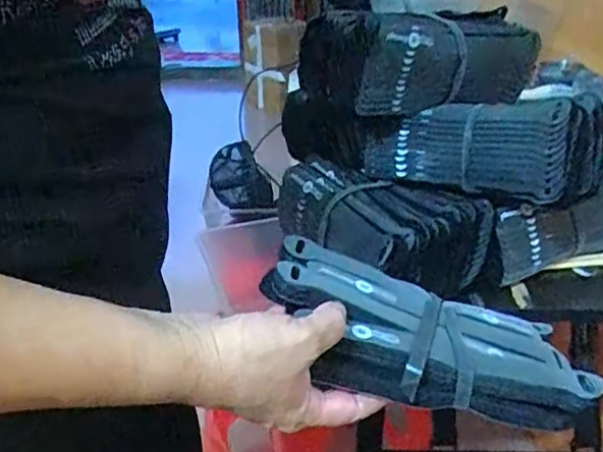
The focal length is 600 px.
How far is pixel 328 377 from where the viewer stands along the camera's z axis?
369 mm

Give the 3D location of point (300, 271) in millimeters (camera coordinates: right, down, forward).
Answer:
(0, 30, 392)

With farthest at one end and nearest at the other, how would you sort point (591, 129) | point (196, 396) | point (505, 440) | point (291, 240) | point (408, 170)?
point (505, 440), point (408, 170), point (591, 129), point (291, 240), point (196, 396)

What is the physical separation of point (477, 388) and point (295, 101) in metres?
0.384

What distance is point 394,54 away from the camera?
21.01 inches

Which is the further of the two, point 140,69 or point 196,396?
point 140,69

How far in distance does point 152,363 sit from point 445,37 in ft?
1.361

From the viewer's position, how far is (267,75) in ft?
8.521

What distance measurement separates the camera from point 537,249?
1.903ft

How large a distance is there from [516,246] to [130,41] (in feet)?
1.289

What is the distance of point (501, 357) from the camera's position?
394 mm

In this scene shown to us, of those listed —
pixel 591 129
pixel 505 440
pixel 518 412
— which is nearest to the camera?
pixel 518 412

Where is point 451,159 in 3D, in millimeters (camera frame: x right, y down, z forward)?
(142, -63, 563)

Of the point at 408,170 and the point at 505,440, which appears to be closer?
the point at 408,170

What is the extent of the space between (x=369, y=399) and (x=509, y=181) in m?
0.258

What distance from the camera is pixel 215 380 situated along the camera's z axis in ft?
1.005

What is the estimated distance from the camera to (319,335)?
0.333m

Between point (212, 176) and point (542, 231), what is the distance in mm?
929

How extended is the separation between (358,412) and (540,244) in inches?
12.07

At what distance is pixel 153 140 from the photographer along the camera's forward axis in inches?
18.02

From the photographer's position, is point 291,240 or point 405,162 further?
point 405,162

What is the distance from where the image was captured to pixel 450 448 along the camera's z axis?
0.687 meters

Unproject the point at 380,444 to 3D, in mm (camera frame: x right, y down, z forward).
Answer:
(90, 249, 677)
